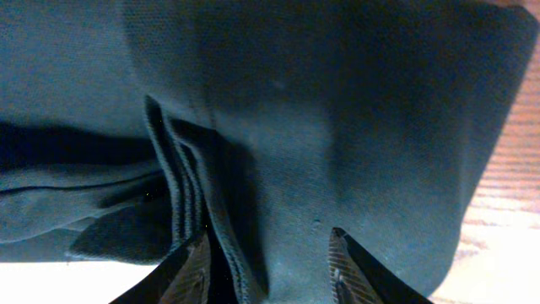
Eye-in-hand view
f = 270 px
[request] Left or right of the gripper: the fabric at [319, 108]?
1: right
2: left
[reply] 1
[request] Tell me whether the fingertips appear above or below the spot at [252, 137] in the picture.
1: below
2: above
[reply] 1
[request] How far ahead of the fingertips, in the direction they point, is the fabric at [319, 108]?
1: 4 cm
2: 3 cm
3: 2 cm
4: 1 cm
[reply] 1
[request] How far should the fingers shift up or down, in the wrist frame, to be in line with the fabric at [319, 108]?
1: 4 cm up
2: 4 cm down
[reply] 1
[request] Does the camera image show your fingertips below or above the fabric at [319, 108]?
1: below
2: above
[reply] 1
